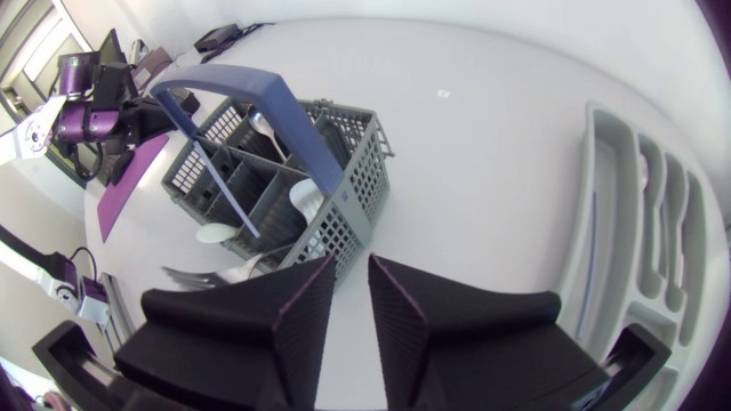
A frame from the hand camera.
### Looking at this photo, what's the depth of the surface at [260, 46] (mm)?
668mm

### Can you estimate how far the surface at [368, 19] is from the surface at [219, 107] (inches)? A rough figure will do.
19in

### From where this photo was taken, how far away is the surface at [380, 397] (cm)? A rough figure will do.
19cm

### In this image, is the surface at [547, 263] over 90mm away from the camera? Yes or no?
yes

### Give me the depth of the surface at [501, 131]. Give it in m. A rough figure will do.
0.30m

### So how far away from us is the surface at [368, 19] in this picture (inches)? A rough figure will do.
23in

